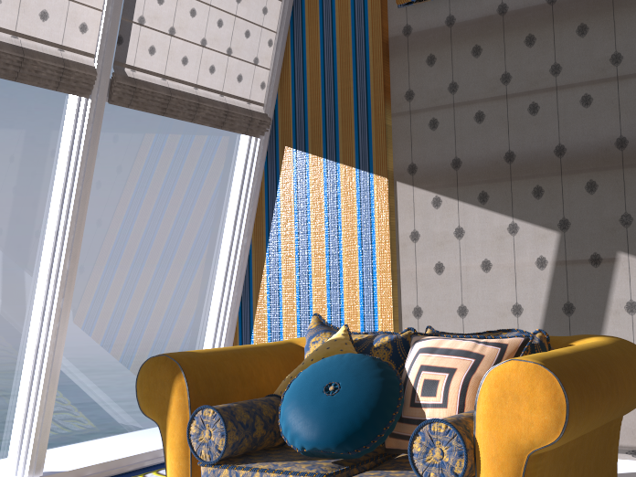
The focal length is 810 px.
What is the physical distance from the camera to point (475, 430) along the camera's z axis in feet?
8.08

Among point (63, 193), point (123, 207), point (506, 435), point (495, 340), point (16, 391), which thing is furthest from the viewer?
point (123, 207)

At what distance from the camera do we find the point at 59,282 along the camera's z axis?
181 inches

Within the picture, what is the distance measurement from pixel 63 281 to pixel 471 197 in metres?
2.38

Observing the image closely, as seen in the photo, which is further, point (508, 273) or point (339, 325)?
point (339, 325)

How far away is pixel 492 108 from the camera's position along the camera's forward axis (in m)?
4.79

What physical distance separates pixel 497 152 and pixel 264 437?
2.39 m

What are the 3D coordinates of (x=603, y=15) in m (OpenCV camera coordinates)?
(1.60, -1.26, 4.42)

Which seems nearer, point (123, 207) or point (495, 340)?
point (495, 340)

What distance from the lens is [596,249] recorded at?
4388 millimetres

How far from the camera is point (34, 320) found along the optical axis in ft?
35.5

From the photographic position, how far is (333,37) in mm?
5457

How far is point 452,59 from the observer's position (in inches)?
195

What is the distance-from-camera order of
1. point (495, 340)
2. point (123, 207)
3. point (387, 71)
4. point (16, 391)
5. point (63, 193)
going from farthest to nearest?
point (123, 207)
point (16, 391)
point (387, 71)
point (63, 193)
point (495, 340)

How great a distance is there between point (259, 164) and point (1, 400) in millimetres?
23813

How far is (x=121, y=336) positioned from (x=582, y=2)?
26313 millimetres

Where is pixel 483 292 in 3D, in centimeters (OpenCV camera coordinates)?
(99, 32, 477)

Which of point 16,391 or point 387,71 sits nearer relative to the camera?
point 387,71

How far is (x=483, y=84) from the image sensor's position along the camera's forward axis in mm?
4829

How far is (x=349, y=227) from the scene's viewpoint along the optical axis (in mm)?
5315

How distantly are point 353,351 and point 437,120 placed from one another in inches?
85.4

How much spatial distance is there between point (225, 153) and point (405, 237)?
26872mm

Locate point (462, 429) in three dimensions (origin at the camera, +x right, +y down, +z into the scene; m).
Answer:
(0.45, 0.59, 2.50)
